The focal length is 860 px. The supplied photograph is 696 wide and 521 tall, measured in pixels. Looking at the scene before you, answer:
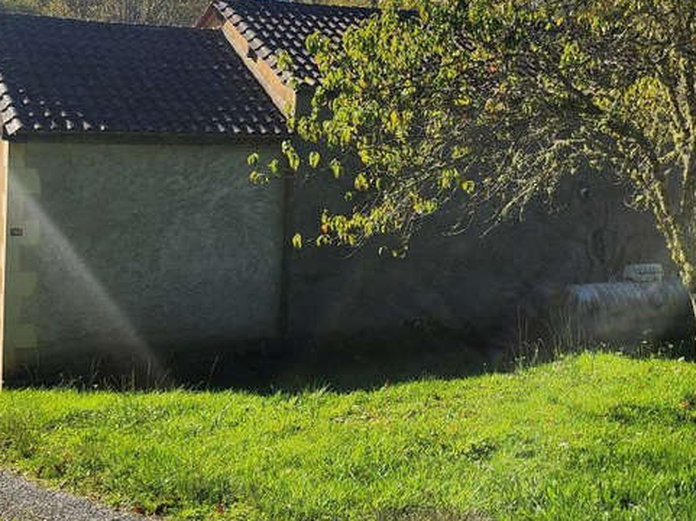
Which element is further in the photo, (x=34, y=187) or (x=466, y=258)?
(x=466, y=258)

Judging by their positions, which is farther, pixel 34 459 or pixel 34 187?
pixel 34 187

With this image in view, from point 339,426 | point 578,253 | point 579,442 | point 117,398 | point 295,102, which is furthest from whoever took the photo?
point 578,253

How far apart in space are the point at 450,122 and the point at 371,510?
3646 millimetres

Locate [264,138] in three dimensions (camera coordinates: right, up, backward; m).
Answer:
(-1.36, 1.99, -13.71)

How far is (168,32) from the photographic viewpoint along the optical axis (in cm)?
1634

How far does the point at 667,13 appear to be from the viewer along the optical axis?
795 cm

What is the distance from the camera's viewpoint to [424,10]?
7488mm

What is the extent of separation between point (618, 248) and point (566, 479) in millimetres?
10454

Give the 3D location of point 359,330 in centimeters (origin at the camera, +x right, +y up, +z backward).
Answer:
(19, -115, -1479)

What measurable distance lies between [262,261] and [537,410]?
6321 millimetres

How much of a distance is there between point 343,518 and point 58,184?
802cm

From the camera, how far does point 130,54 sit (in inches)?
596

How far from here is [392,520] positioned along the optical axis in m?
6.39

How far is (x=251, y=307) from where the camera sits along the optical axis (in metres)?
14.2

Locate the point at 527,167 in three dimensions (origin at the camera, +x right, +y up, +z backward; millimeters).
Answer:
(2185, 1159, -10452)

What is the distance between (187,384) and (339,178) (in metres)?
4.11

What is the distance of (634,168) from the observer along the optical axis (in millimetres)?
9154

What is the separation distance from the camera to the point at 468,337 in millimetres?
15064

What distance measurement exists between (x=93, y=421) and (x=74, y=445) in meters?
1.05

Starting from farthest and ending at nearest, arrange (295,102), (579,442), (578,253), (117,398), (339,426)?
(578,253)
(295,102)
(117,398)
(339,426)
(579,442)

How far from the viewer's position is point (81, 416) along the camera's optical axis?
33.1ft

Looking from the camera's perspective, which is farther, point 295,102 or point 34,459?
point 295,102
